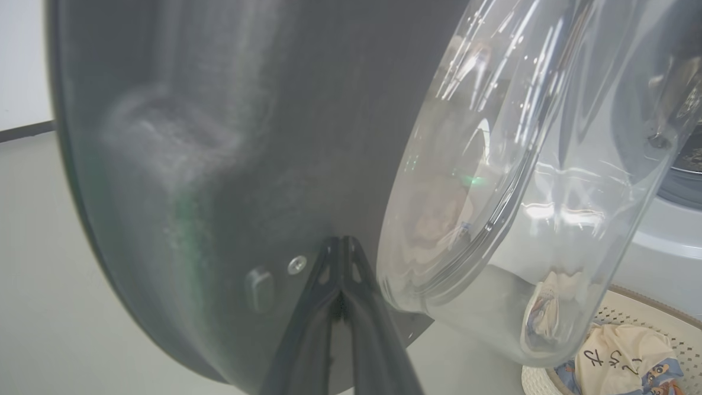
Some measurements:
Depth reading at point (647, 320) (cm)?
The distance from the camera to point (647, 320) is 45.5 centimeters.
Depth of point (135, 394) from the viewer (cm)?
The range from the camera to point (135, 394) is 47.3 centimeters.
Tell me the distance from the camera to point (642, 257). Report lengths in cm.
Point (642, 257) has a depth from the camera of 44.7 centimeters.
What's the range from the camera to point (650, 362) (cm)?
The distance between the lens and point (650, 362) is 43.2 centimeters.
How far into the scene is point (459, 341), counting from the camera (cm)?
The camera depth at point (459, 341) is 54.7 centimeters.
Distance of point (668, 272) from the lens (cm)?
Measured from the camera, point (668, 272) is 43.6 centimeters away.
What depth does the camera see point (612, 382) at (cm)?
The camera sees point (612, 382) at a depth of 43.4 centimeters.
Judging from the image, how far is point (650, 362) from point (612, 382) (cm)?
The straight-line distance between point (650, 362) and point (612, 382) is 7.1 centimeters.
